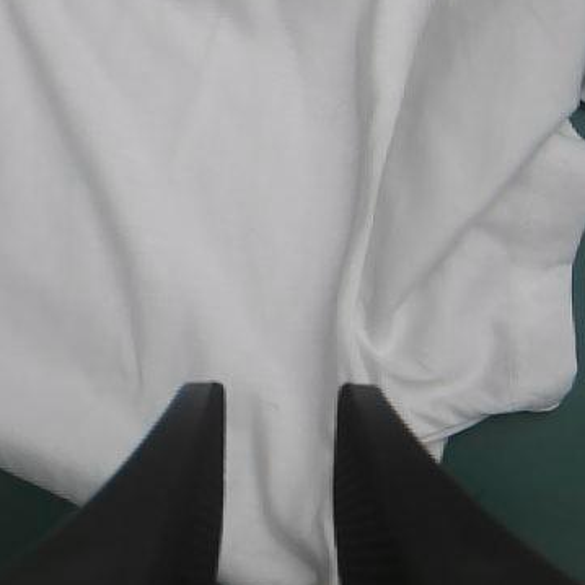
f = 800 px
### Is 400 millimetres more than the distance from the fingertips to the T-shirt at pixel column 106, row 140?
Yes.

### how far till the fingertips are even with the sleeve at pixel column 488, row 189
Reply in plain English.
Ignoring sideways offset, the sleeve at pixel column 488, row 189 is ahead of the fingertips along the gripper's pointing direction by 191 millimetres.

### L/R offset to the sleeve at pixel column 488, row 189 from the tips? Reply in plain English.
The lateral move that lines the hand up with the sleeve at pixel column 488, row 189 is 81 millimetres to the right.

